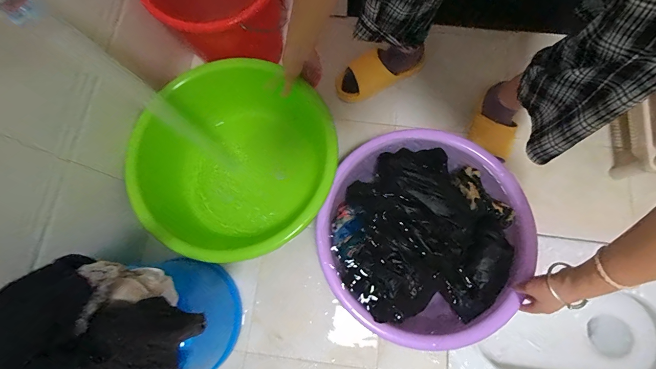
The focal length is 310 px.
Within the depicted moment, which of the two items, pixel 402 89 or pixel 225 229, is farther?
pixel 402 89

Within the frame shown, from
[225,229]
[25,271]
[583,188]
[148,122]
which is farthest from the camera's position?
[583,188]

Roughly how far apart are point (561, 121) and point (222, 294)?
73.1cm

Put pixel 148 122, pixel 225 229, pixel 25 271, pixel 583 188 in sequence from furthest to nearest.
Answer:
1. pixel 583 188
2. pixel 225 229
3. pixel 148 122
4. pixel 25 271

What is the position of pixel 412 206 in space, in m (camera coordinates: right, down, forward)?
(0.169, 0.045, 0.625)

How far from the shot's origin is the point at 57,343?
33.6 centimetres

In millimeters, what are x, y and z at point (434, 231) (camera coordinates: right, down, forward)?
(209, 93, 609)

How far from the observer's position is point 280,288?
723 millimetres

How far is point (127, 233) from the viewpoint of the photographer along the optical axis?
0.639m

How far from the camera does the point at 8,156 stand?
451mm

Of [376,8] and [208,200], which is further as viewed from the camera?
[208,200]

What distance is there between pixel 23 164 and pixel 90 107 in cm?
14.7

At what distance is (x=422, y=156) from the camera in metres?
0.659

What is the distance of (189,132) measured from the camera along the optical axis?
0.725 metres

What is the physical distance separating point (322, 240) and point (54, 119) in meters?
0.495

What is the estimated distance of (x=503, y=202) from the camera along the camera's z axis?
0.632m

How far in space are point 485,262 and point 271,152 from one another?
55.2 cm

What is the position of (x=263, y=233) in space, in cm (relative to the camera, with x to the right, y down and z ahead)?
(-15.6, 11.8, 75.2)

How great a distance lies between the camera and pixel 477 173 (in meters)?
0.651

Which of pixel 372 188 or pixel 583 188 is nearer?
pixel 372 188

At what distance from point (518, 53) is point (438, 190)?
21.65 inches

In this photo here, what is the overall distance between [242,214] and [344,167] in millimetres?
291

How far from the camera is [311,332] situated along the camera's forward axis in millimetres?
718
